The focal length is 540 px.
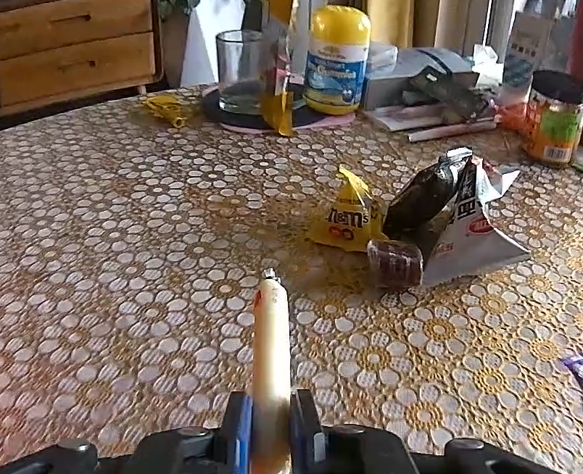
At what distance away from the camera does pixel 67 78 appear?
1.467m

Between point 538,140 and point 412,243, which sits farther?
point 538,140

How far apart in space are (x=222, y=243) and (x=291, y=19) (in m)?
0.224

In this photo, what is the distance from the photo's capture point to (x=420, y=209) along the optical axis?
0.361m

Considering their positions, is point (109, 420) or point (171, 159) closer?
point (109, 420)

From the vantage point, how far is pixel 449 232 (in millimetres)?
338

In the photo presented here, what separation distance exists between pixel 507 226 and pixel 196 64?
141.6 cm

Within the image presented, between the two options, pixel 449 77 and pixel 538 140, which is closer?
pixel 538 140

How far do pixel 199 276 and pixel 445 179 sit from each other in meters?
0.170

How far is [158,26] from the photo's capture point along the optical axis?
1515mm

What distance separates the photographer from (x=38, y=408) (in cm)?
24.8

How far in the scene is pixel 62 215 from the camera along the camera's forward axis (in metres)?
0.393

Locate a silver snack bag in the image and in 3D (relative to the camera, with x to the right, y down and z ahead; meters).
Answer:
(468, 227), at (0.110, -0.007, 0.328)

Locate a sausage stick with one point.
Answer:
(272,351)

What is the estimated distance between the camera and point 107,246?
363mm

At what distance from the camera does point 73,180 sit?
0.437m

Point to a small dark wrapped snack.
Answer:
(393, 262)

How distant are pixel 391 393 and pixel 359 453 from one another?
184mm

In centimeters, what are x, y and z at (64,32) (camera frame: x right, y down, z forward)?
(-64.1, -59.5, 138.7)

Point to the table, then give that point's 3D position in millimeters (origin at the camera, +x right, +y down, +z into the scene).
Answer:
(58, 300), at (-145, 38, 317)

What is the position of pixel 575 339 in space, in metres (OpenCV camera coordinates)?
(0.178, 0.061, 0.303)
